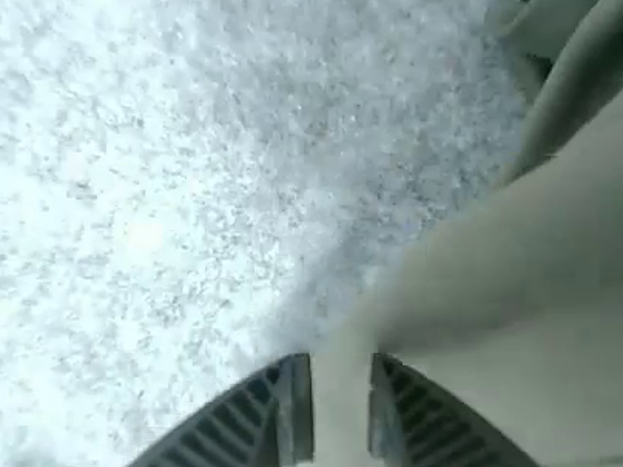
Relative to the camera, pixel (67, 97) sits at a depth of 0.18 metres.
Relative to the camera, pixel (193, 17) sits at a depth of 0.17 metres.
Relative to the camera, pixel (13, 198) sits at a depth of 0.19 metres.
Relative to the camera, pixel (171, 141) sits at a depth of 0.18 metres.
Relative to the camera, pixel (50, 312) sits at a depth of 0.19 metres.
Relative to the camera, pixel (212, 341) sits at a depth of 0.18 metres.
